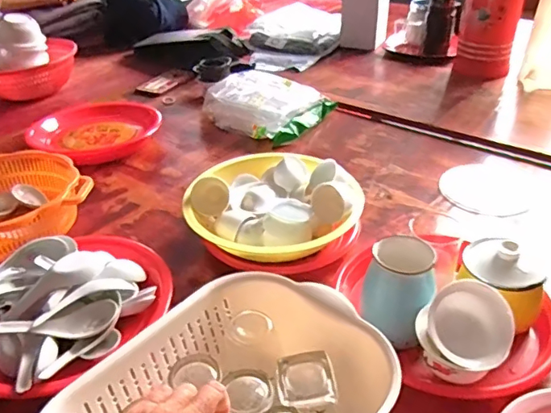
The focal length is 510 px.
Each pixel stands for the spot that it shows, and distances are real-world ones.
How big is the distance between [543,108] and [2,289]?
115.8 centimetres

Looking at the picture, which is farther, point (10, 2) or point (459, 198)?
point (10, 2)

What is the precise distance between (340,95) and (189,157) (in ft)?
1.280

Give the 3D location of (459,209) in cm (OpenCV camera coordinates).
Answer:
(28.9, 0.4, 79.4)

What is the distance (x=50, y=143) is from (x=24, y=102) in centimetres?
31.2

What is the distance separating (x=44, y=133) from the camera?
1066 mm

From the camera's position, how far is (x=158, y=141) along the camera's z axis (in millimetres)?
1019

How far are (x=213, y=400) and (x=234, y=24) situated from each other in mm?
1525

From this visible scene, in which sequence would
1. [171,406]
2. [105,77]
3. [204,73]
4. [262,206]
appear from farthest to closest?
[105,77] → [204,73] → [262,206] → [171,406]

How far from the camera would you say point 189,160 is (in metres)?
0.970

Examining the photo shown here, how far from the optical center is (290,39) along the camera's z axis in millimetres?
1451

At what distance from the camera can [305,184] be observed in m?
0.770

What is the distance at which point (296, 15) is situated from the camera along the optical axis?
1.566 metres

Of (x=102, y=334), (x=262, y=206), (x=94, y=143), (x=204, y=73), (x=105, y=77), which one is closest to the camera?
(x=102, y=334)

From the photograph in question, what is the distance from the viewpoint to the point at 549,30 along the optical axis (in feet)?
3.747

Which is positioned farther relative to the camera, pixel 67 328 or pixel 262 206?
pixel 262 206

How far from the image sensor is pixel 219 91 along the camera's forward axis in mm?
1078

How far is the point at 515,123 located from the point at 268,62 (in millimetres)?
644

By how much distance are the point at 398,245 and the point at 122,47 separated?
1284mm

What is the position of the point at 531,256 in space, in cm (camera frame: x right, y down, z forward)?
(35.5, 6.9, 70.4)

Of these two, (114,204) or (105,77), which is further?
(105,77)

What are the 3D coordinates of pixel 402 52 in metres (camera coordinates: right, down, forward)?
(0.353, -0.429, 1.410)

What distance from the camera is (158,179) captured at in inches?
36.18
